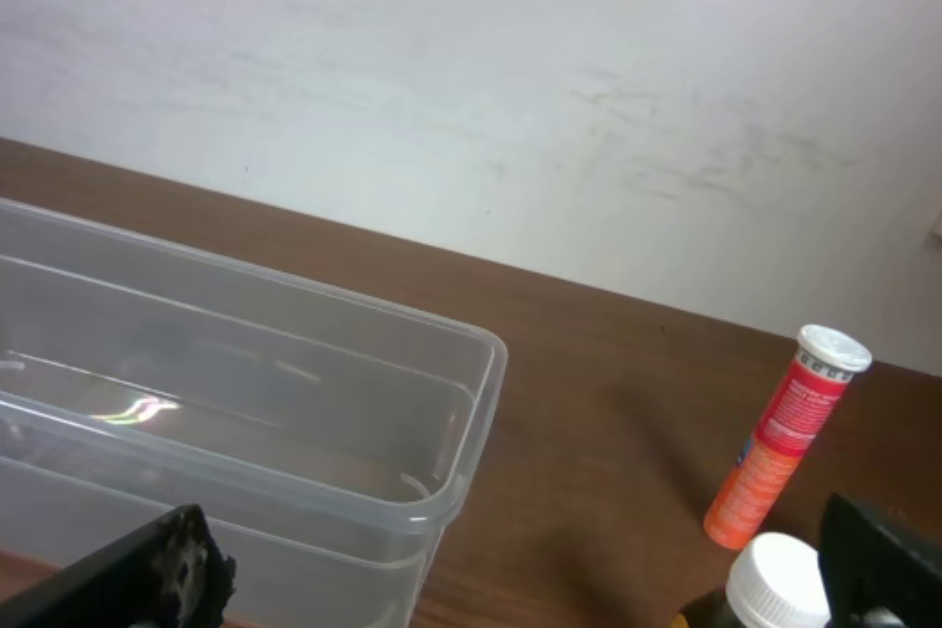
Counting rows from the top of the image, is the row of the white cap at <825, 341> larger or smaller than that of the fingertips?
smaller
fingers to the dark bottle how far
0.129 m
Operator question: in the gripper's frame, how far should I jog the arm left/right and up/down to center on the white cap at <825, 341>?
right: 0.159 m; down: 0.054 m
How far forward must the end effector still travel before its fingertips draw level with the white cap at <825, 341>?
0.181 m
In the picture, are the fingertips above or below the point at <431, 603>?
above
